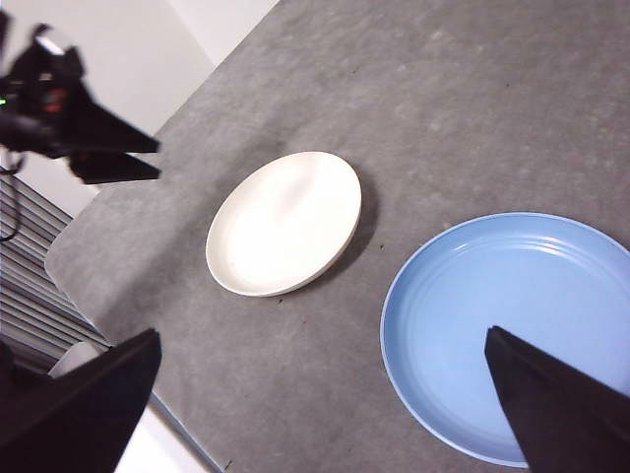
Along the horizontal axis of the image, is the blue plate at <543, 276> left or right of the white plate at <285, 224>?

right

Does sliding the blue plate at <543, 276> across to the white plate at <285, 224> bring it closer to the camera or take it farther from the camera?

farther

